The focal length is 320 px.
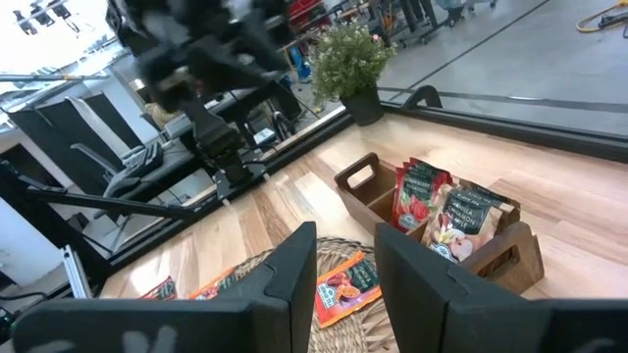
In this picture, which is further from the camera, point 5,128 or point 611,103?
point 5,128

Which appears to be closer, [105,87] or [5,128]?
[5,128]

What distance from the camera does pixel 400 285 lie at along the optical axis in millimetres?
81

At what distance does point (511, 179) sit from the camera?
0.365m

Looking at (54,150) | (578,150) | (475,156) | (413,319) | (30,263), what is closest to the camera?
(413,319)

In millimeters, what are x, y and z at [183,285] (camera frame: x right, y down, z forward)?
(-212, 170, 504)

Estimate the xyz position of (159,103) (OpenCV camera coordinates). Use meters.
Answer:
(-0.151, -0.072, 0.306)

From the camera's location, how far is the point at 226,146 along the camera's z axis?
2.239ft

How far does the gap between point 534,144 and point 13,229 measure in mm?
4399

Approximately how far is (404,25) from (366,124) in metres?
4.046

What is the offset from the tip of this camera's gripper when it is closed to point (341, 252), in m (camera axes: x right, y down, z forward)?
(0.021, 0.072, 0.282)

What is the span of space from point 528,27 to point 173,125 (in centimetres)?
367.5

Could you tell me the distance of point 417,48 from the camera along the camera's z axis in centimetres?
417.6

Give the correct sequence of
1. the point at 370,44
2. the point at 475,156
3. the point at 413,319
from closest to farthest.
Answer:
the point at 413,319 → the point at 475,156 → the point at 370,44

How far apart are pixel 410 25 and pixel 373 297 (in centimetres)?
450.7

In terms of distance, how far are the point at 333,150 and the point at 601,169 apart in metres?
0.444

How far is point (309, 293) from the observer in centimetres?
8.1

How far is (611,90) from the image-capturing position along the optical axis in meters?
1.917

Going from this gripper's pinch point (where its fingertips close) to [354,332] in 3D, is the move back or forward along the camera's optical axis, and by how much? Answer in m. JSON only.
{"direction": "forward", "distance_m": 0.183}

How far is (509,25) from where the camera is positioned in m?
3.474

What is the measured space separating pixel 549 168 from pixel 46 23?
4673 millimetres

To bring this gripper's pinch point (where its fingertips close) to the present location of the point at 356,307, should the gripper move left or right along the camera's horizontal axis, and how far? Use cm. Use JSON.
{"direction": "right", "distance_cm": 2.9}

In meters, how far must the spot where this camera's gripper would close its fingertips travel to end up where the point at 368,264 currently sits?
0.259

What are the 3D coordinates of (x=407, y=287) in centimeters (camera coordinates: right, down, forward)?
(2.2, 2.6, 7.6)

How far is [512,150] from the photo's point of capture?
40.6 centimetres

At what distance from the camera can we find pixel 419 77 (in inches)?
132.61
